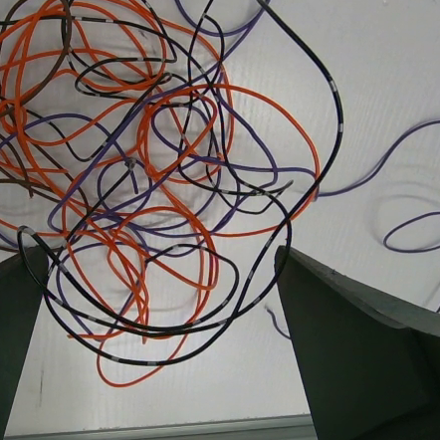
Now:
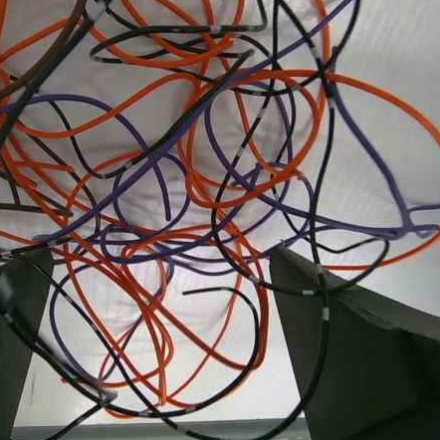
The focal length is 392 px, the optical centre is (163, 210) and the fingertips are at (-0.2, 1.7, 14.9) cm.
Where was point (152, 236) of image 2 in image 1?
[128, 217]
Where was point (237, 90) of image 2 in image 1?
[170, 105]
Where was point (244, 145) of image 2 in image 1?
[180, 141]
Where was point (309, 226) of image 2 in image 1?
[238, 199]
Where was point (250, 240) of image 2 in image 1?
[201, 221]
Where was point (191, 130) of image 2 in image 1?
[145, 135]
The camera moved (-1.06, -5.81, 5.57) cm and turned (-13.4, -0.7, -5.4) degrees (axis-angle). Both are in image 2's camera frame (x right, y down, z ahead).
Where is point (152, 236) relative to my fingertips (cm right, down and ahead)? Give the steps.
Same point in image 1: (128, 217)
Lens distortion: small
Corrected for the turn = (128, 217) rotated by (13.4, 0.7, 5.4) degrees = (136, 121)
Disparity in y = 121 − 236 = -115 px
Pixels from centre = 121 − 210 = -89 px
Depth = (focal length × move down − pixels from centre × move ahead) / disparity = (392 × (-5.81) − (-89) × 5.57) / (-115) = (-2277.52 − (-495.73)) / (-115) = -1781.79 / (-115) = 15.5 cm
Right of the camera = (x − centre x) × depth / focal length = (152 − 163) × 15.5 / 392 = -0.4 cm
Down from the camera = (y − centre y) × depth / focal length = (236 − 210) × 15.5 / 392 = 1.0 cm
Offset = (right, down, depth) − fingertips = (-0.4, 1.0, 15.5) − (-0.2, 1.7, 14.9) = (-0.2, -0.7, 0.6) cm
Between the fingers? maybe
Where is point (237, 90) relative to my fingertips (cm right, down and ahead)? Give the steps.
Same point in image 1: (170, 105)
Lens distortion: small
Corrected for the turn = (170, 105) rotated by (13.4, 0.7, 5.4) degrees = (191, 0)
Disparity in y = 0 − 90 = -90 px
Pixels from centre = 0 − 210 = -210 px
Depth = (focal length × move down − pixels from centre × move ahead) / disparity = (392 × (-5.81) − (-210) × 5.57) / (-90) = (-2277.52 − (-1169.7)) / (-90) = -1107.82 / (-90) = 12.3 cm
Right of the camera = (x − centre x) × depth / focal length = (237 − 163) × 12.3 / 392 = 2.3 cm
Down from the camera = (y − centre y) × depth / focal length = (90 − 210) × 12.3 / 392 = -3.8 cm
Offset = (right, down, depth) − fingertips = (2.3, -3.8, 12.3) − (-0.2, 1.7, 14.9) = (2.5, -5.5, -2.6) cm
Between the fingers? no
